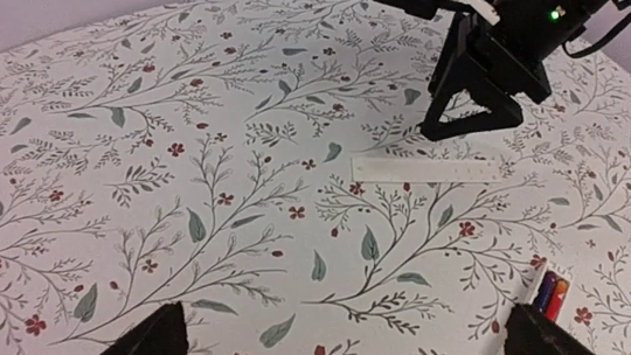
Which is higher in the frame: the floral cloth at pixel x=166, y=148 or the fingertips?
The floral cloth at pixel x=166, y=148 is higher in the frame.

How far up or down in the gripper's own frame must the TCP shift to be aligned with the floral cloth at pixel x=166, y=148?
It's 84 mm down in the gripper's frame.

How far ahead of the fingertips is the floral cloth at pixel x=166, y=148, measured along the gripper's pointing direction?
I'd say 252 mm.

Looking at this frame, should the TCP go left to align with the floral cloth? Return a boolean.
True

